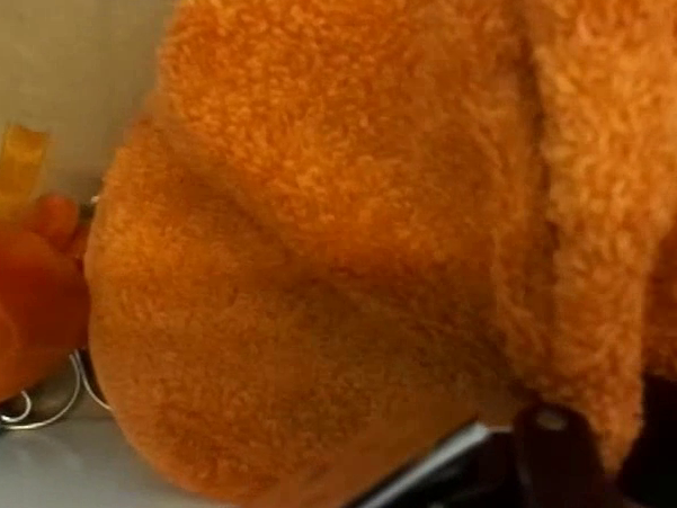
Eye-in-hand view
If you measured straight from the point at [9, 465] to the point at [156, 246] with a ruler, what would you get?
[1] 4.6 cm [2] 9.6 cm
Answer: 2
For this image, determine the depth of the point at [9, 465].
[1] 21.6 cm [2] 37.3 cm [3] 64.5 cm [4] 111.5 cm
Answer: 1
What distance separates the point at [408, 194] from the camera?
[1] 12.9 cm [2] 28.2 cm
Answer: 1
